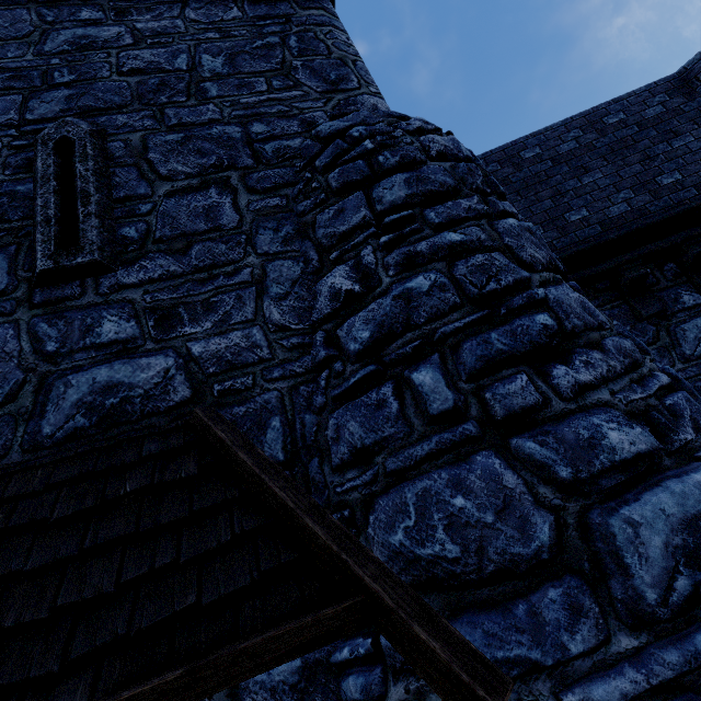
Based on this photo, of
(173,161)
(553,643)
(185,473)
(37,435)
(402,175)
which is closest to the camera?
(553,643)

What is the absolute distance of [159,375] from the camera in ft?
9.26

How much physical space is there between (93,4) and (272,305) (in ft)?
17.9

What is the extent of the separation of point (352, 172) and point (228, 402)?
2.47m

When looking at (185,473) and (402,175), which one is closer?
(185,473)

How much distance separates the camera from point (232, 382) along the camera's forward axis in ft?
9.30

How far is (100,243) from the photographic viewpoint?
3172mm

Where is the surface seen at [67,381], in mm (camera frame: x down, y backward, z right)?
(245, -2752, -2223)

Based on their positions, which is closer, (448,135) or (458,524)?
(458,524)

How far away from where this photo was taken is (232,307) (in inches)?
122

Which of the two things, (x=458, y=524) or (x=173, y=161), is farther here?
(x=173, y=161)

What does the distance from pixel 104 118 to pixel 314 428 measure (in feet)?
14.0

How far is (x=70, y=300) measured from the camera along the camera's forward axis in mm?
3031

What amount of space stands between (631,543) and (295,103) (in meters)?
5.14

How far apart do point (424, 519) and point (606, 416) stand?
1.23 m

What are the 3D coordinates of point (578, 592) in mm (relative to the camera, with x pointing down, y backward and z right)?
(1157, -1679, 1094)

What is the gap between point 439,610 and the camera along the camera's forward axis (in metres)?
1.92

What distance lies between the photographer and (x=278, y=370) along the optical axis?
9.52ft

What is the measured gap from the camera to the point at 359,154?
140 inches

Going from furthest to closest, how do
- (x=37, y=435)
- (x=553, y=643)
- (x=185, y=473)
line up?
(x=37, y=435)
(x=185, y=473)
(x=553, y=643)

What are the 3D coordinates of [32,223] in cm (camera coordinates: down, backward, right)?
(-120, -332, -301)

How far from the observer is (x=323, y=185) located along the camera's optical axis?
11.6 feet

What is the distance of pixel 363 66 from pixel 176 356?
4.70 m
